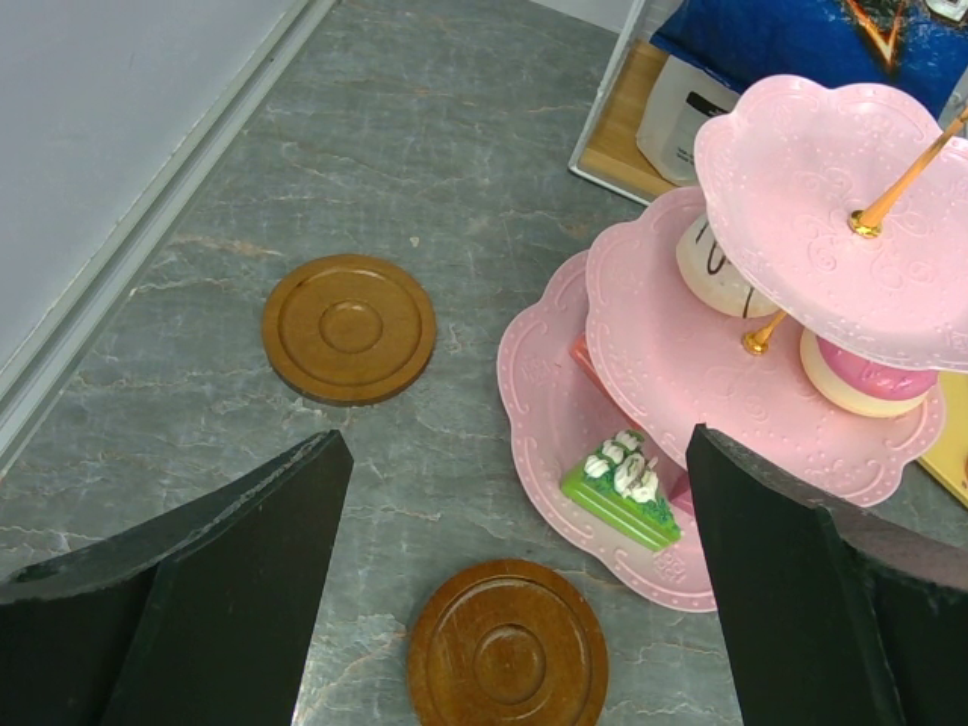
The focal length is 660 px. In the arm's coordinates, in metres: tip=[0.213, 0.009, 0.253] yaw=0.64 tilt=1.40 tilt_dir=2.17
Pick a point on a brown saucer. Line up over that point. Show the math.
Brown saucer: at (507, 651)
Where the gripper would land: (429, 611)
Offset right in the image ≈ 0.043 m
Offset up in the image ≈ -0.019 m
Image right, in the arm's axes = (cos(yaw), sin(yaw)) = (cos(0.64), sin(0.64)) = (0.802, 0.597)
Image up, in the arm's axes = (-sin(yaw), cos(yaw)) = (-0.597, 0.802)
Move = offset right × image right + offset up × image up = 0.043 × (0.802, 0.597) + (-0.019) × (-0.597, 0.802) = (0.046, 0.010) m
New position = tip + move = (0.213, 0.009) + (0.046, 0.010) = (0.259, 0.019) m
Distance to move = √(0.046² + 0.010²) = 0.047 m
Lined up before the move (within 0.02 m)? 0.047 ≥ 0.02, so no
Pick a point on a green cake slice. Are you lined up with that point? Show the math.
Green cake slice: at (640, 521)
Where the gripper would land: (429, 611)
Offset right in the image ≈ 0.118 m
Offset up in the image ≈ 0.051 m
Image right, in the arm's axes = (cos(yaw), sin(yaw)) = (cos(0.64), sin(0.64)) = (0.802, 0.597)
Image up, in the arm's axes = (-sin(yaw), cos(yaw)) = (-0.597, 0.802)
Move = offset right × image right + offset up × image up = 0.118 × (0.802, 0.597) + 0.051 × (-0.597, 0.802) = (0.064, 0.111) m
New position = tip + move = (0.213, 0.009) + (0.064, 0.111) = (0.277, 0.120) m
Distance to move = √(0.064² + 0.111²) = 0.128 m
Lined up (within 0.02 m)? 0.128 ≥ 0.02, so no
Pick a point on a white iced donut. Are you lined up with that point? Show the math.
White iced donut: at (716, 283)
Where the gripper would land: (429, 611)
Offset right in the image ≈ 0.136 m
Offset up in the image ≈ 0.157 m
Image right, in the arm's axes = (cos(yaw), sin(yaw)) = (cos(0.64), sin(0.64)) = (0.802, 0.597)
Image up, in the arm's axes = (-sin(yaw), cos(yaw)) = (-0.597, 0.802)
Move = offset right × image right + offset up × image up = 0.136 × (0.802, 0.597) + 0.157 × (-0.597, 0.802) = (0.015, 0.207) m
New position = tip + move = (0.213, 0.009) + (0.015, 0.207) = (0.228, 0.216) m
Distance to move = √(0.015² + 0.207²) = 0.208 m
Lined up (within 0.02 m)? 0.208 ≥ 0.02, so no
